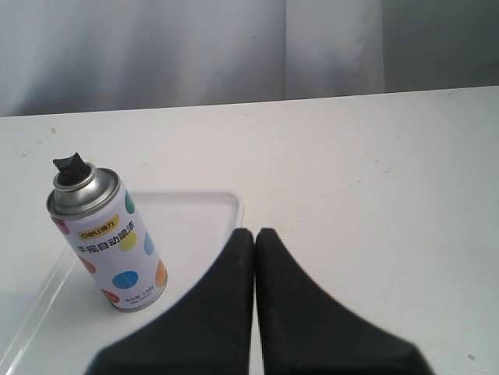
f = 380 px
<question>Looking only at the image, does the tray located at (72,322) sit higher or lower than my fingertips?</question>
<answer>Lower.</answer>
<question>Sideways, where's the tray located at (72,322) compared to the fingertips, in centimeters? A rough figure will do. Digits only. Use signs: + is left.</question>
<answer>17</answer>
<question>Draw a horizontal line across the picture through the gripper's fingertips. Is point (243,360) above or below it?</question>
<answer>Below.</answer>
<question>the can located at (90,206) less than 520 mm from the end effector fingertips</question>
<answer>Yep.</answer>
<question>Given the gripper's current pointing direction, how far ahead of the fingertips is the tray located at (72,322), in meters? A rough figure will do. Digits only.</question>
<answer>0.20</answer>
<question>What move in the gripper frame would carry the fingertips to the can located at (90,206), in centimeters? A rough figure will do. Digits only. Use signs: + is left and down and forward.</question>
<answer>12, 6, 17</answer>
